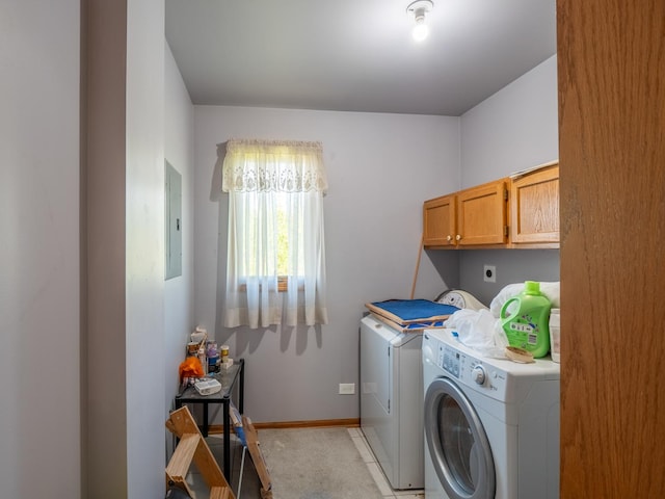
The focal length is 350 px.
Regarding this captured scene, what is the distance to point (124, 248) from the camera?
730 millimetres

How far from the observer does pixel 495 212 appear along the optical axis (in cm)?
207

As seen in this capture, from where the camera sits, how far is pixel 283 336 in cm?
285

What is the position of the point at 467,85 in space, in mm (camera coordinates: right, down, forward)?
(947, -1152, 2475)

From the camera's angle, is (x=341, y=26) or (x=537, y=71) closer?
(x=341, y=26)

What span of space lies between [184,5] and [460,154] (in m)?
2.34

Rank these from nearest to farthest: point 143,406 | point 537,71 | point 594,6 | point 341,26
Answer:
point 594,6 < point 143,406 < point 341,26 < point 537,71

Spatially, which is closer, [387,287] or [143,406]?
[143,406]

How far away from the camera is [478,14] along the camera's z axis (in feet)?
5.56

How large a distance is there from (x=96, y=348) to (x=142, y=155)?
447mm

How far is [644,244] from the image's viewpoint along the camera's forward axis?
0.42 meters

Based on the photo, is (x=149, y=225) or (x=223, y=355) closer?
(x=149, y=225)

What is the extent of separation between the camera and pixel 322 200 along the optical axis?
9.35 feet

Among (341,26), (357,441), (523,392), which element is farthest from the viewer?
(357,441)

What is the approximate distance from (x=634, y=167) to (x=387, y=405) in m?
2.05

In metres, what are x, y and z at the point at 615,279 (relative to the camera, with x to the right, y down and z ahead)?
(0.38, 0.04, 0.47)

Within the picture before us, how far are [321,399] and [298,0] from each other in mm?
2703

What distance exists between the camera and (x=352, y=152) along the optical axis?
295 cm

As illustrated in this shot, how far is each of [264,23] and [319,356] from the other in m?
2.32

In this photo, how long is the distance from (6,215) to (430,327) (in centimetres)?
197

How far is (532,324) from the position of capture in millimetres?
1496

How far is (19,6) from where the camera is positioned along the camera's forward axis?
542mm

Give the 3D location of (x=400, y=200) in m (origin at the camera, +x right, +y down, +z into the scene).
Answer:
(0.58, -0.42, 3.01)
